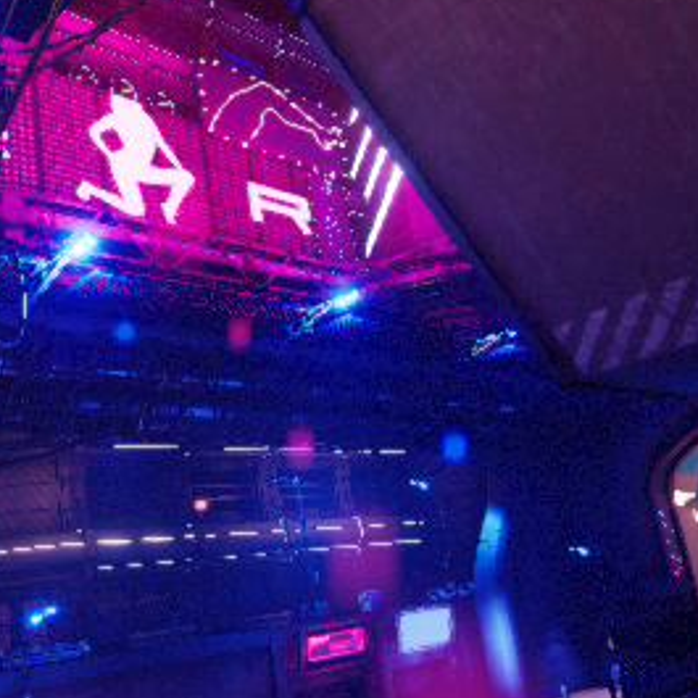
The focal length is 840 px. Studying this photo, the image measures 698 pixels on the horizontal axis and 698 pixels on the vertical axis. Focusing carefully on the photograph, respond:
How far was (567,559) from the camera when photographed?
40304 mm

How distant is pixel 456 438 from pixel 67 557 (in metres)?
14.8

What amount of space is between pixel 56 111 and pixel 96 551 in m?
17.9

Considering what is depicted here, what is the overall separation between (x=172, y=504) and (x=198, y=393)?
1362 centimetres

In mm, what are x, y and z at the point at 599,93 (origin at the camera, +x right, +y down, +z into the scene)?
(2137, -2213, 7747)

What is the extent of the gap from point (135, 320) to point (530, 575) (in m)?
24.6

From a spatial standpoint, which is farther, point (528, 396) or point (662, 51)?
point (528, 396)

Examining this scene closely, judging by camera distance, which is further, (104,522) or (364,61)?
(104,522)

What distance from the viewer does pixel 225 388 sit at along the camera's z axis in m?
22.9

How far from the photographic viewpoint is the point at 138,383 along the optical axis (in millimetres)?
20112

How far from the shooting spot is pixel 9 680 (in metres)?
21.4

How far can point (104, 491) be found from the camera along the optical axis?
107 ft

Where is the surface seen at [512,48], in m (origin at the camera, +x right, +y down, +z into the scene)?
(1.39, -2.64, 7.77)

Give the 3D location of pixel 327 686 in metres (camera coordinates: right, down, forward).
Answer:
(-0.90, 12.40, 30.41)

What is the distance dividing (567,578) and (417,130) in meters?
35.0

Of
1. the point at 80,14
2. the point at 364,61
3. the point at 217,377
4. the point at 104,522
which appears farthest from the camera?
the point at 80,14

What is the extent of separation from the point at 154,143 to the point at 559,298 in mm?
31721

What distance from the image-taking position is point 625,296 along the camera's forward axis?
8873mm

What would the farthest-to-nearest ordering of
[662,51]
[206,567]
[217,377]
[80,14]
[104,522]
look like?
[80,14] → [206,567] → [104,522] → [217,377] → [662,51]

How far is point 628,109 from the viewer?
7.74m

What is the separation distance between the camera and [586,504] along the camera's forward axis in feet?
133

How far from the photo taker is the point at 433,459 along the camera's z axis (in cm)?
4449

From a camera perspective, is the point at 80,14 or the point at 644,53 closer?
the point at 644,53
